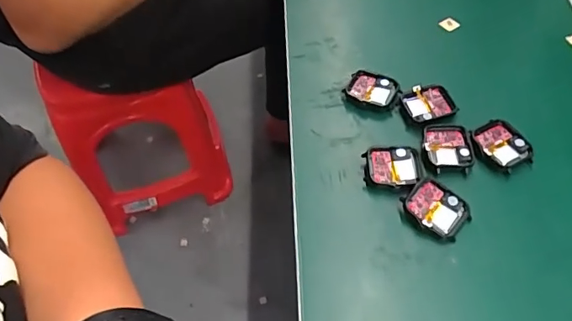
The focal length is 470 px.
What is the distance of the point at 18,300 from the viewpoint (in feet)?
0.892

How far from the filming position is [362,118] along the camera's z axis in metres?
0.424

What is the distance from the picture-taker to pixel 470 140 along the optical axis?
388mm

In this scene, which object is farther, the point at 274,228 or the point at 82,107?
the point at 274,228

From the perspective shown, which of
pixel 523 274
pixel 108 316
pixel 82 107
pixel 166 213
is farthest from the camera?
pixel 166 213

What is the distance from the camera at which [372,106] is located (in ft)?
1.390

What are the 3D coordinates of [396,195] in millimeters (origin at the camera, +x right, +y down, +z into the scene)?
(86, 27, 368)

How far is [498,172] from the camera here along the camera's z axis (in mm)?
377

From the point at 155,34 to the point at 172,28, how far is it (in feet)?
0.084

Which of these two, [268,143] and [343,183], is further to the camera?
[268,143]

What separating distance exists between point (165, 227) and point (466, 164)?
925mm

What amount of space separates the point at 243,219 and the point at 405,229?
882mm

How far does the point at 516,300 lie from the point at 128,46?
603 millimetres

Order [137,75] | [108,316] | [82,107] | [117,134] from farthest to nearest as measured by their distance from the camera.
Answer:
[117,134] → [82,107] → [137,75] → [108,316]

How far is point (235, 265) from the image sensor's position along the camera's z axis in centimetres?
116.6

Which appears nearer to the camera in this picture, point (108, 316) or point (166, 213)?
point (108, 316)

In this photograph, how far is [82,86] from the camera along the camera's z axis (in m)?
0.814

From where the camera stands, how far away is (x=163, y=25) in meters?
0.673

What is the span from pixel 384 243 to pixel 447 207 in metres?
0.056

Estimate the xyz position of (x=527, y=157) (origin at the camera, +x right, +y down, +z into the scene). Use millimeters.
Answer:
(193, -2, 378)

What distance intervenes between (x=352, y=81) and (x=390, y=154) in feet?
0.296

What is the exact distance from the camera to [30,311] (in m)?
0.277

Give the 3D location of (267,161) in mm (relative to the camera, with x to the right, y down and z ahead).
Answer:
(-48, 3, 1243)
